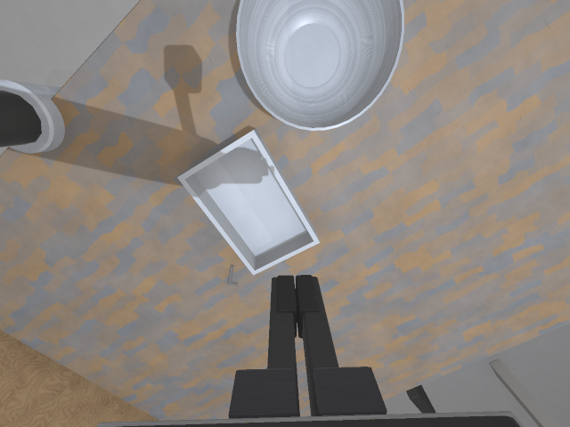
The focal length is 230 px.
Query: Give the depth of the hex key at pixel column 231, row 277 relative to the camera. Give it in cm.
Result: 42.3 centimeters
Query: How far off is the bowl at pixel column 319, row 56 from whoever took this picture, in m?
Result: 0.291 meters
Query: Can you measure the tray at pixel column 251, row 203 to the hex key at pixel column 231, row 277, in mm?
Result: 152 millimeters
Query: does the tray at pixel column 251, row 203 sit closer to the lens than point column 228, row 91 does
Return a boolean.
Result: false
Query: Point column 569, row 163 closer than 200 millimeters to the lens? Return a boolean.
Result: false
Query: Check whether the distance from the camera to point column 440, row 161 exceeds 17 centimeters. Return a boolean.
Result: true
